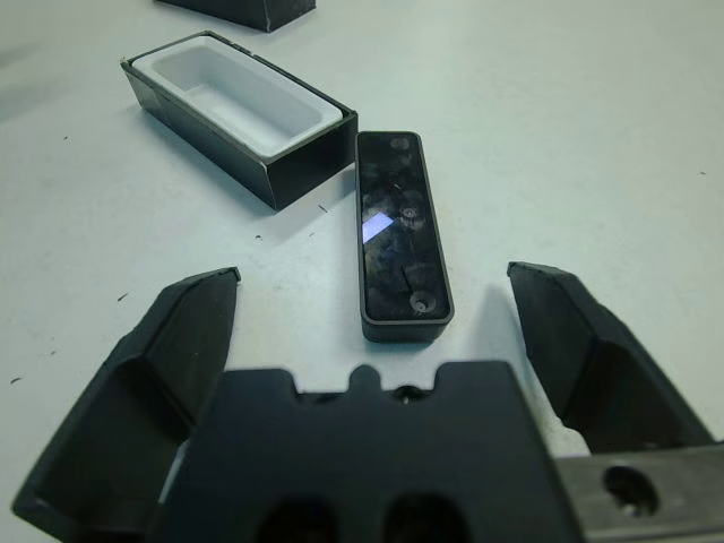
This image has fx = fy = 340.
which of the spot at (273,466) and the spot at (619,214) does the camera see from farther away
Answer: spot at (619,214)
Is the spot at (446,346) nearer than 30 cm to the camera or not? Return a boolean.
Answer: True
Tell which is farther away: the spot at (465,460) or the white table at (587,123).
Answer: white table at (587,123)
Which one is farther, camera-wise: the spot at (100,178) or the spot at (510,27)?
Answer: spot at (510,27)
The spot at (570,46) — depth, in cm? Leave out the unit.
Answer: 22.3
